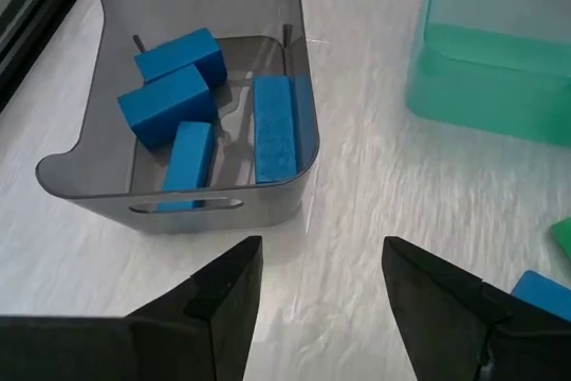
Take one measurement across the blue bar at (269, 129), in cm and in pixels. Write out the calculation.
True size ≈ 2.7 cm
Edges: (254, 130), (293, 129)
Apparent size = √((293 − 254)² + (130 − 129)²) = 39 px
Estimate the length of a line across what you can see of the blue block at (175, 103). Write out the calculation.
True size ≈ 5.9 cm
Edges: (130, 126), (207, 88)
Apparent size = √((207 − 130)² + (126 − 88)²) = 86 px
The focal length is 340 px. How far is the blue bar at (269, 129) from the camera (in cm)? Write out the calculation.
Distance = focal length × true size / apparent size = 340 × 2.7 / 39 = 23.5 cm
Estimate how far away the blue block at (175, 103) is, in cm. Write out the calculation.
Distance = focal length × true size / apparent size = 340 × 5.9 / 86 = 23.3 cm
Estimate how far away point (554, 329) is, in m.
0.050
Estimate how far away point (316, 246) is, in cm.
22.9
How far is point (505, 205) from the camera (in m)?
0.236
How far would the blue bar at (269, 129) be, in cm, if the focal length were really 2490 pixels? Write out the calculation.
Distance = focal length × true size / apparent size = 2490 × 2.7 / 39 = 172.4 cm
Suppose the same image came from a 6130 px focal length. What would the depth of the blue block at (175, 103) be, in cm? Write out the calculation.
Distance = focal length × true size / apparent size = 6130 × 5.9 / 86 = 420.5 cm
